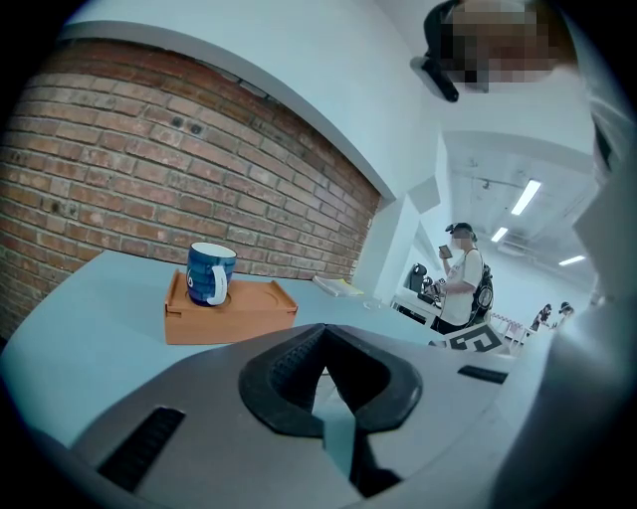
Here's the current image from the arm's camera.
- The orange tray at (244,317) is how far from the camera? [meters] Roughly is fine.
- around 0.23 m
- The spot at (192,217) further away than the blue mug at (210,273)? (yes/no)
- yes
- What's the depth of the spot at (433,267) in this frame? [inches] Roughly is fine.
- around 129 in
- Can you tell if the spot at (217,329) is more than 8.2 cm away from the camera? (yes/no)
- yes
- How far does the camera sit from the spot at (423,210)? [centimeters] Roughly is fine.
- around 106 cm
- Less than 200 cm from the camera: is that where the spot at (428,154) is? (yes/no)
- yes
